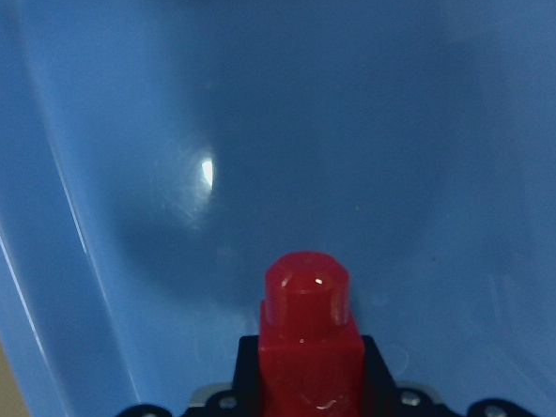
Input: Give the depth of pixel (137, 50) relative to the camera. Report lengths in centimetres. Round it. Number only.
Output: 15
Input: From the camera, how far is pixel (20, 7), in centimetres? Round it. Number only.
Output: 15
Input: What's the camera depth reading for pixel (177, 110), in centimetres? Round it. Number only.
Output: 16
